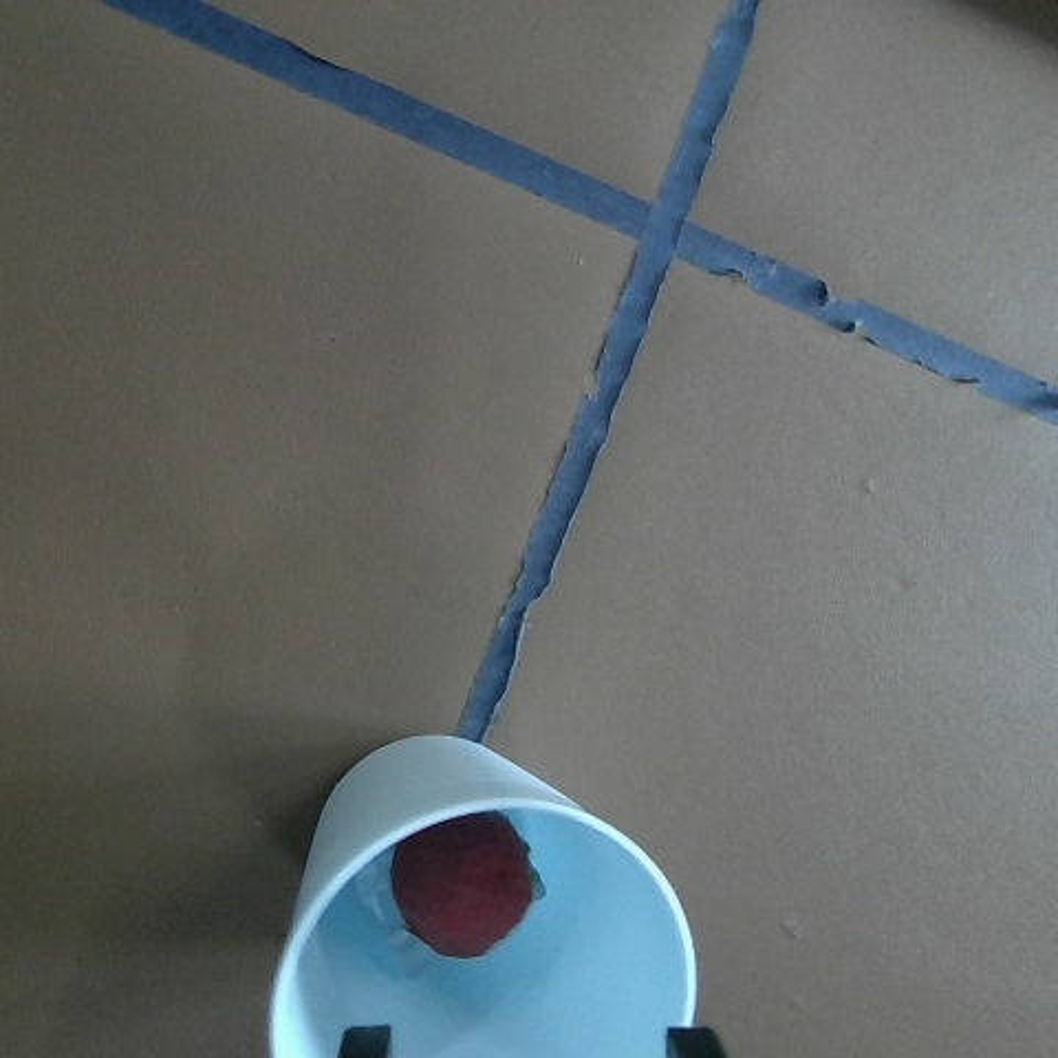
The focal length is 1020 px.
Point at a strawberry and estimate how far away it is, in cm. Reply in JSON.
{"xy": [466, 882], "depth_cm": 23.5}
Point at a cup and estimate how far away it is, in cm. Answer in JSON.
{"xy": [594, 975], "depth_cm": 22.1}
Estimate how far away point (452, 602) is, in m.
0.263
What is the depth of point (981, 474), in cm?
28.6
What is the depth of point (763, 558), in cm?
27.7
